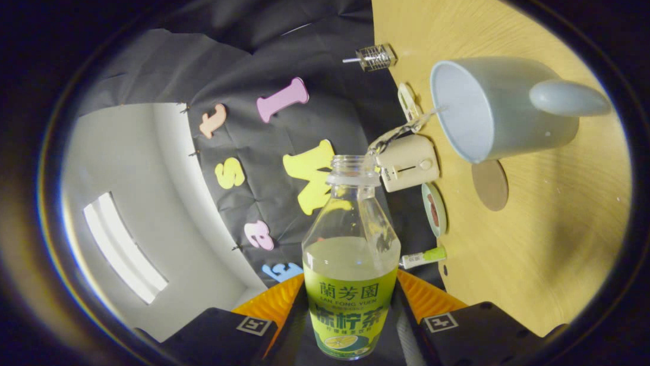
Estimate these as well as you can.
Measured point to point, the green-capped marker at <423, 257> and the spot at pixel <249, 159> are 101.3 centimeters apart.
Looking at the green-capped marker at <423, 257> and the spot at pixel <293, 177>, the one further back is the spot at pixel <293, 177>.
From where the picture was taken, the spot at pixel <344, 68> is about 68.4 centimeters away.
